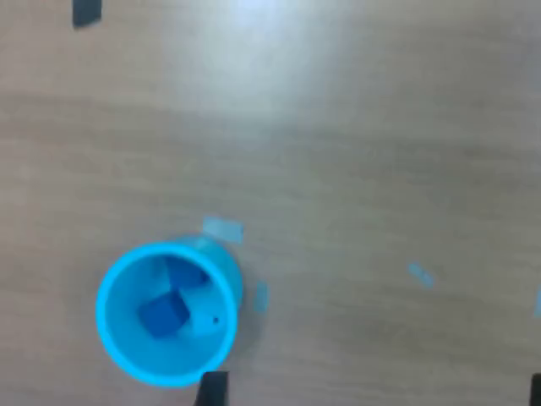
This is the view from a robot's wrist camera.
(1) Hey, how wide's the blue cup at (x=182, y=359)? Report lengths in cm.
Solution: roughly 10.0 cm
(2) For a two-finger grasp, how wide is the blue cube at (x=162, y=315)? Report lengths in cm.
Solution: roughly 3.5 cm
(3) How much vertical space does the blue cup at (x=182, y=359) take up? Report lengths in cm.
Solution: roughly 7.4 cm
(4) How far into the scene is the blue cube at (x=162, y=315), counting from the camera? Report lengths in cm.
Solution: roughly 40.1 cm
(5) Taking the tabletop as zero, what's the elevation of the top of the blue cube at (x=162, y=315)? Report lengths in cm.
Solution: roughly 3.3 cm
